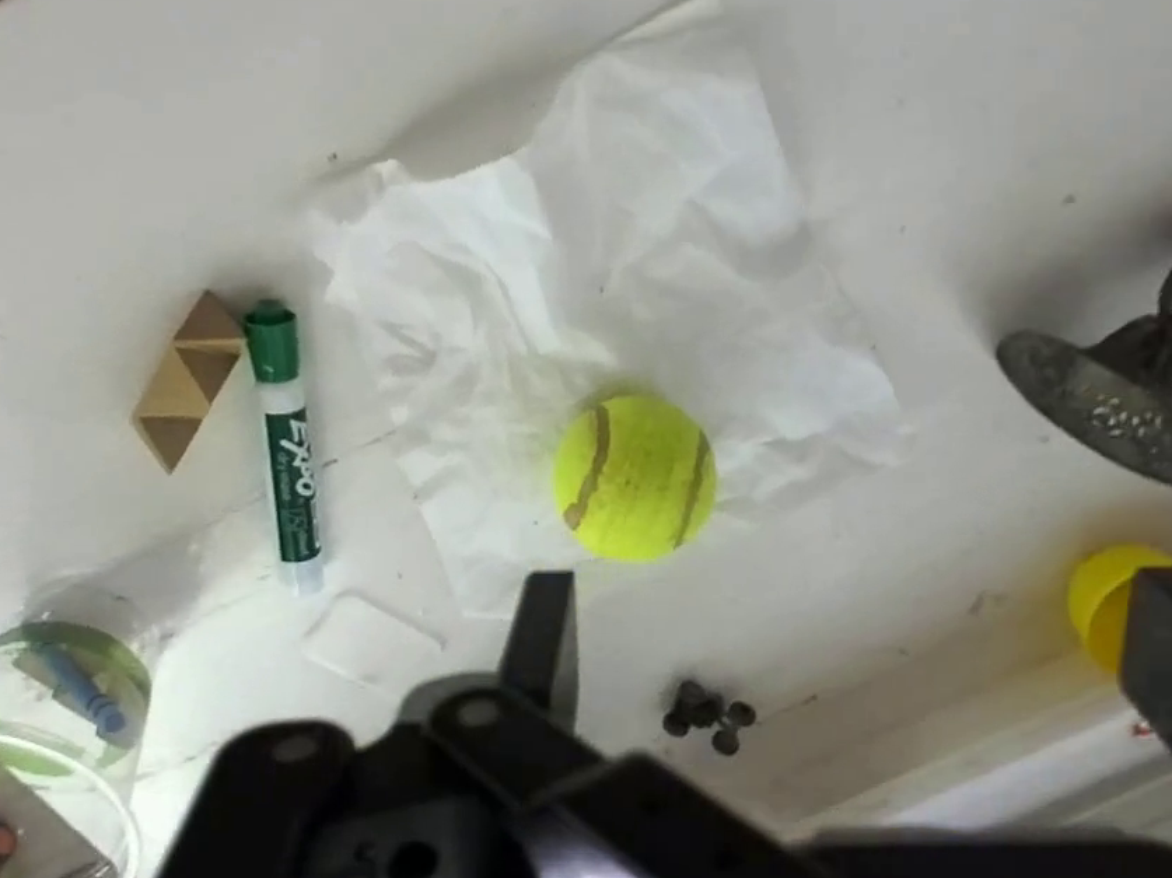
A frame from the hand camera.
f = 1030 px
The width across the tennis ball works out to six centimetres.
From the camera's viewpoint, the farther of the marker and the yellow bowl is the yellow bowl.
